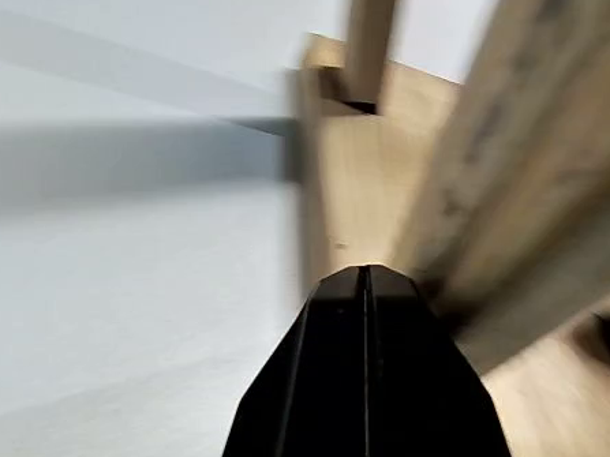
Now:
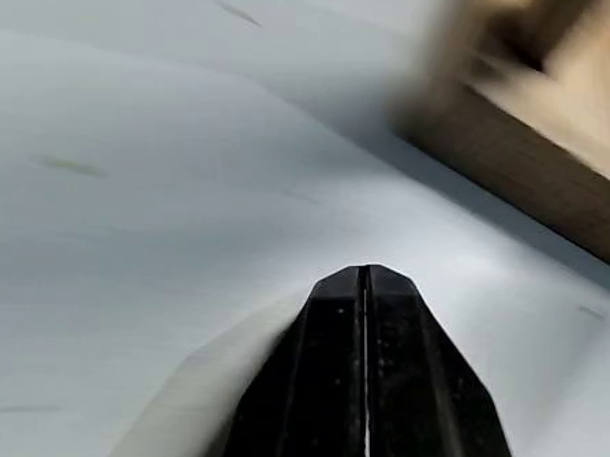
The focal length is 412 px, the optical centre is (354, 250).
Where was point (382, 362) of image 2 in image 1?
on the gripper
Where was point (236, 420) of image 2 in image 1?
on the gripper
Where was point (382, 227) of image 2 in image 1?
out of view
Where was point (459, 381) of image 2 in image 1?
on the gripper
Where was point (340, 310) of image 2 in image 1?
on the gripper
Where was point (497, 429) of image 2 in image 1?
on the gripper
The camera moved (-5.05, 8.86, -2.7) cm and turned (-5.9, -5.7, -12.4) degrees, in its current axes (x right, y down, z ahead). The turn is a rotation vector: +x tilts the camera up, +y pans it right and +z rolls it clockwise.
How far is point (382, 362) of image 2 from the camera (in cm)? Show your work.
Same point in image 1: it moves with the camera, so can't triangulate
Depth by eye: about 6.3 cm
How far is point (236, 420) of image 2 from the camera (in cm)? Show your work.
Same point in image 1: it moves with the camera, so can't triangulate
Depth by eye: about 6.1 cm
